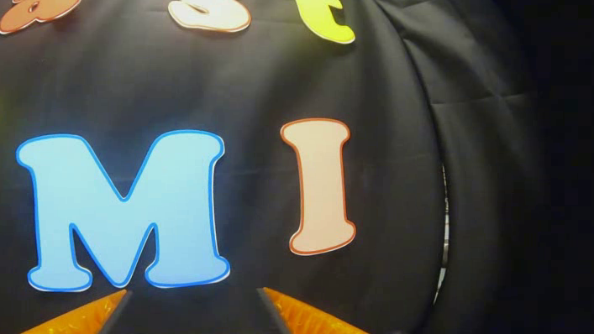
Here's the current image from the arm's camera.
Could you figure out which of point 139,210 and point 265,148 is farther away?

point 265,148

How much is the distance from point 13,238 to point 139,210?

around 23.6 cm

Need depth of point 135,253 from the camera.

around 32.7 cm

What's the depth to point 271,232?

around 45.1 cm

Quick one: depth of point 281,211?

around 46.6 cm

